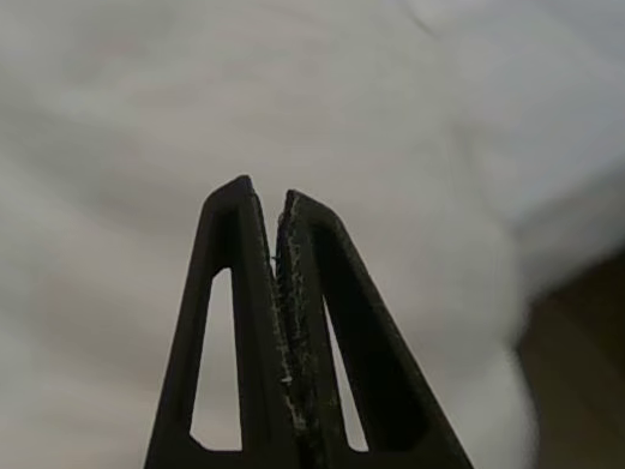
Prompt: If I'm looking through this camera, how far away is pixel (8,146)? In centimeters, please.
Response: About 20.4 cm.

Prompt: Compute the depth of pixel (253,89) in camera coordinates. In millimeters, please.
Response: About 231 mm.

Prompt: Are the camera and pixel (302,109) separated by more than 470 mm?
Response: No.

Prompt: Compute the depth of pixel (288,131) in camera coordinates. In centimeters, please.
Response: About 23.1 cm.

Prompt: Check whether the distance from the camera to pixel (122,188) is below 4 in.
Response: No.

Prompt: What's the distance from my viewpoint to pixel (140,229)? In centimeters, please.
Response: About 21.1 cm.

